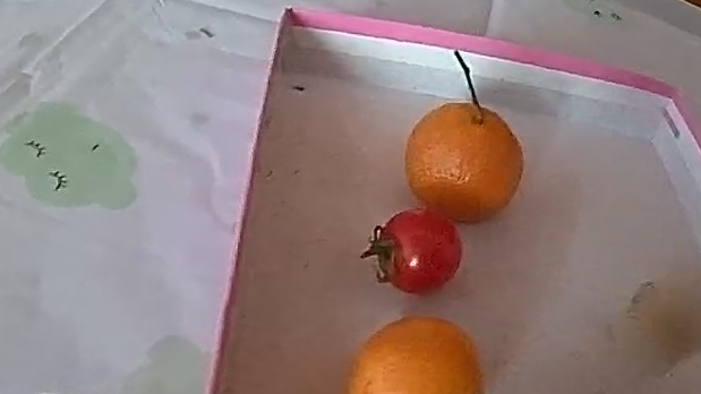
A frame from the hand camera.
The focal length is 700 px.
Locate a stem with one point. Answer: x=470, y=84
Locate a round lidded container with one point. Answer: There isn't a round lidded container in this view.
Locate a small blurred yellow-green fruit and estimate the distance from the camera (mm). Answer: x=673, y=317, 211 millimetres
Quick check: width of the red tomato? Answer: 28 millimetres.
